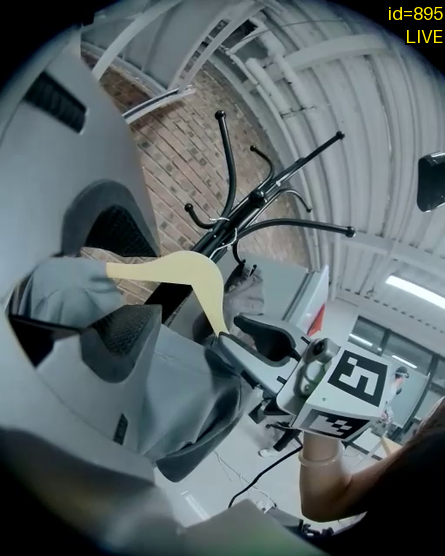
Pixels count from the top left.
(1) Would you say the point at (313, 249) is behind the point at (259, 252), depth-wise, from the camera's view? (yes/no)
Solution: Yes
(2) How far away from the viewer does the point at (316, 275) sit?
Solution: 0.37 metres
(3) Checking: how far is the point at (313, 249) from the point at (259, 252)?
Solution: 1.23 metres
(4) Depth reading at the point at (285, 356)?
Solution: 0.15 metres
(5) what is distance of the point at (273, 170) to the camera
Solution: 0.28 metres
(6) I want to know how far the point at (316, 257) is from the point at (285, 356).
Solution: 2.21 metres
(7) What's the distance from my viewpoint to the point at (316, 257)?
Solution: 1.80 metres
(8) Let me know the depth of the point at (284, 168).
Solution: 0.94 metres
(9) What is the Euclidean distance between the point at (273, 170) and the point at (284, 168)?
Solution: 1.09 metres
